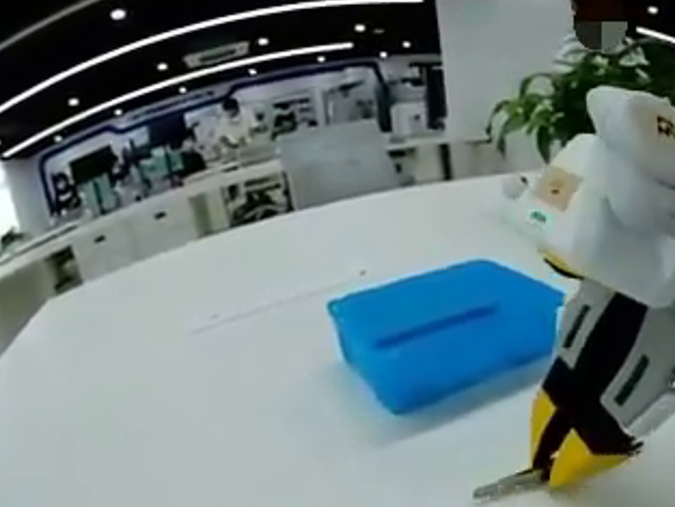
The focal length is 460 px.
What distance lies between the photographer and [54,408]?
1.447 ft

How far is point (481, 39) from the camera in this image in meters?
2.99

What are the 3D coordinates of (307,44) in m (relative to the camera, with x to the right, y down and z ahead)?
(-0.438, -2.477, 4.943)

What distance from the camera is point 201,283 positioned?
72.4 centimetres

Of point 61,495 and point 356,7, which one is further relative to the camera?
point 356,7

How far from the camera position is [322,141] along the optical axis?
1.80m

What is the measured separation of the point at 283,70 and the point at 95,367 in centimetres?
508.8

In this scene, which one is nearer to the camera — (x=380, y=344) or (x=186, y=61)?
(x=380, y=344)

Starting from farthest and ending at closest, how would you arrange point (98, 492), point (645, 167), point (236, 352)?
point (236, 352) → point (98, 492) → point (645, 167)

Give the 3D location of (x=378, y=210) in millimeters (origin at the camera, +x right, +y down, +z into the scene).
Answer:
(85, -93, 975)

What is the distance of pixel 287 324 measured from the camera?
1.631ft

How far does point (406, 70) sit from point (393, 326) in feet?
16.73

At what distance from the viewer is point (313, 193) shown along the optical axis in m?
1.75

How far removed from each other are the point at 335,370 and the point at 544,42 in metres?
2.91

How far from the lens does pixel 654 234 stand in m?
0.13

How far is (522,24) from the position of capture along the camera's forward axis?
2623 millimetres

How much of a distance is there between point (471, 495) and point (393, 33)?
5.37 m

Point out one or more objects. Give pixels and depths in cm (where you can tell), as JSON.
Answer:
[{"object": "blue container", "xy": [449, 329]}, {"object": "tweezers", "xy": [510, 482], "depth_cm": 22.2}]
